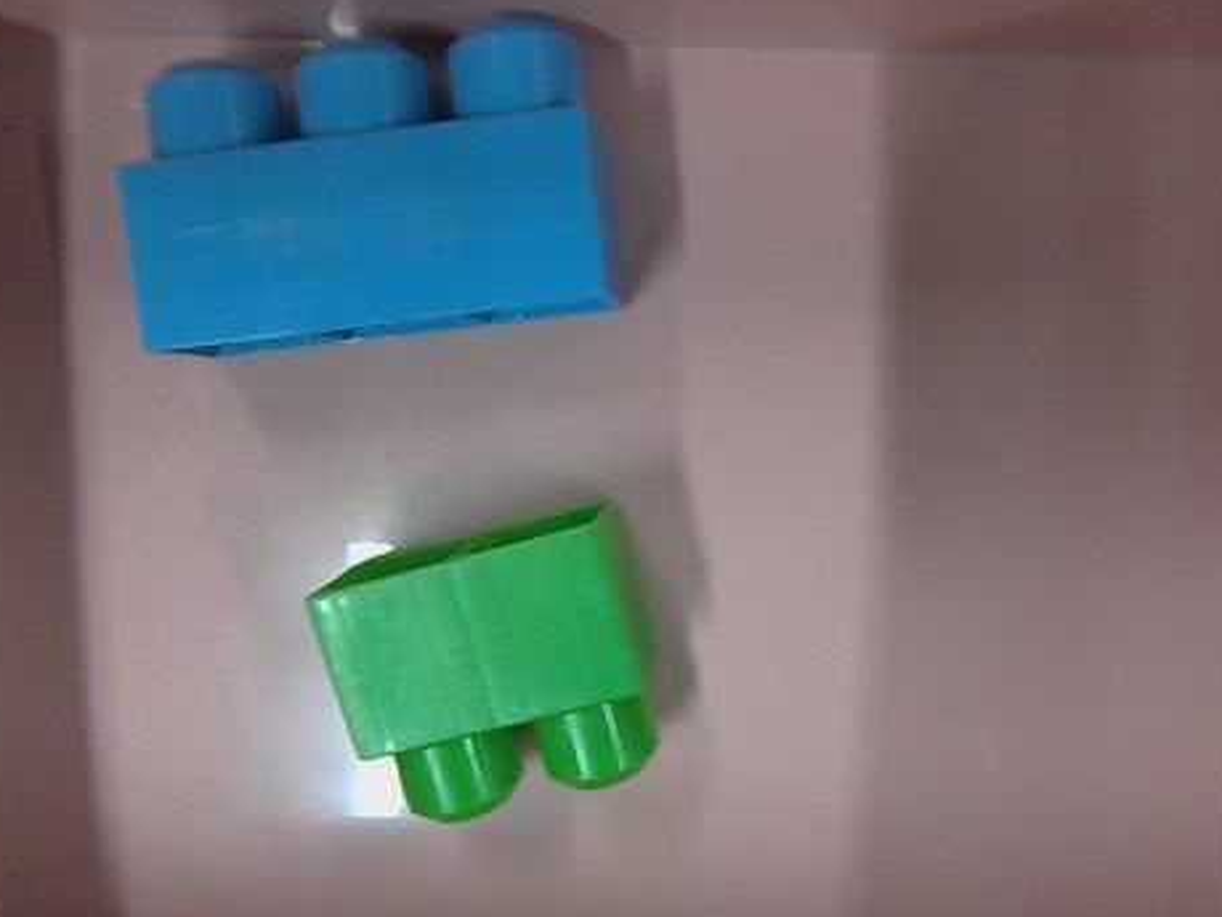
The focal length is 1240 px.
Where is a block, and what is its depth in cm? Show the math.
Position in the image: (397, 219)
Endpoints: (125, 225), (596, 159)
Apparent size = sqrt((596 - 125)**2 + (225 - 159)**2) = 476 px
Real size ~ 9.6 cm
Distance = focal length * real size / apparent size = 1240 * 9.6 / 476 = 25.0 cm
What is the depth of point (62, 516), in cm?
28.9
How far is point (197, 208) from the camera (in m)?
0.246
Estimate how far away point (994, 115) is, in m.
0.267
